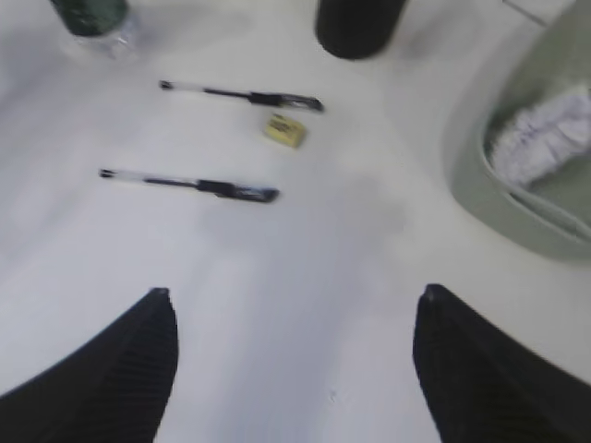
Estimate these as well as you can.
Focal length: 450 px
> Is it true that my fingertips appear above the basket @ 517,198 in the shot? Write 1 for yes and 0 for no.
0
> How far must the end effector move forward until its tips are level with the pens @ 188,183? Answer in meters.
0.269 m
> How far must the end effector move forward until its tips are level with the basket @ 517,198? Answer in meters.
0.178 m
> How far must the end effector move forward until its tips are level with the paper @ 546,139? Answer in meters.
0.247 m
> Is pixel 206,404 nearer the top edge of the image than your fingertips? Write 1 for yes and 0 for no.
0
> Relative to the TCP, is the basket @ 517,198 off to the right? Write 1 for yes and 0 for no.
1
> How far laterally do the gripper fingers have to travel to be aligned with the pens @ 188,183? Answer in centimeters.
Left by 8.6 cm
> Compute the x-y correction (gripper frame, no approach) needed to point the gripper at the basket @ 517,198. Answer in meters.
Right by 0.155 m, down by 0.051 m
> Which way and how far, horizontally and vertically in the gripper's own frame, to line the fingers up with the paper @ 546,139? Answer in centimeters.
Right by 20.6 cm, down by 3.0 cm
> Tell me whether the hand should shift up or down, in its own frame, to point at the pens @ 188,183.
Down
